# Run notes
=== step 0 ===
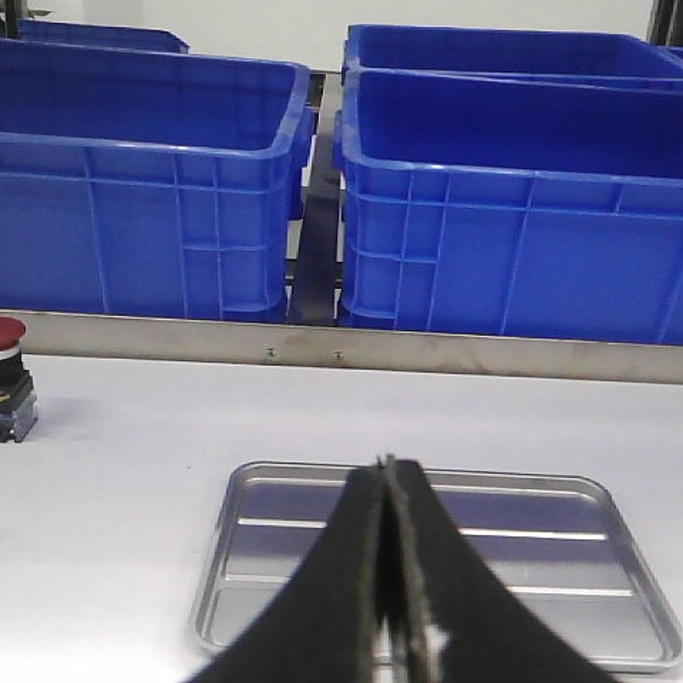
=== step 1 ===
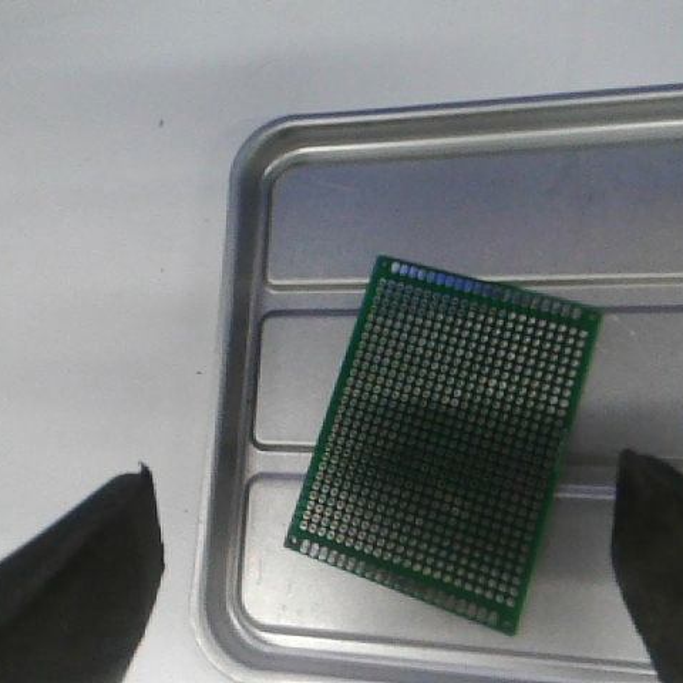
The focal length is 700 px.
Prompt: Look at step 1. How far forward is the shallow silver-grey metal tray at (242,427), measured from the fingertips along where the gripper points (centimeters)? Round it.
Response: 7 cm

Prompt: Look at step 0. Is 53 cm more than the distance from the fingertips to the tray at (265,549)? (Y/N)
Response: Y

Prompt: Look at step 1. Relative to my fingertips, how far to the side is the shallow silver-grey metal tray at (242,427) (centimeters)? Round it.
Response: Left: 4 cm

